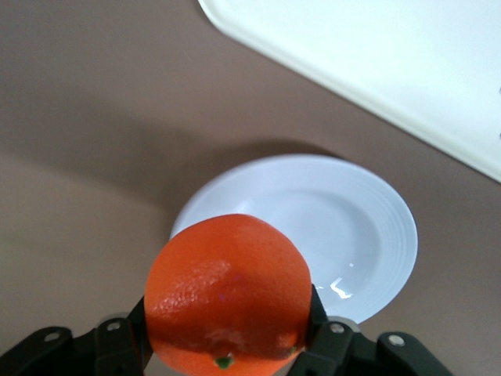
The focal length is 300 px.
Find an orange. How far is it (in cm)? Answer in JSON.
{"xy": [228, 291], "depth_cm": 11.7}
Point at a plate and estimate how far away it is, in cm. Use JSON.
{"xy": [350, 225], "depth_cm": 27.7}
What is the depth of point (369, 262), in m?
0.290
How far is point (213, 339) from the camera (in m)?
0.118
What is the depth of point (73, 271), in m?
0.321
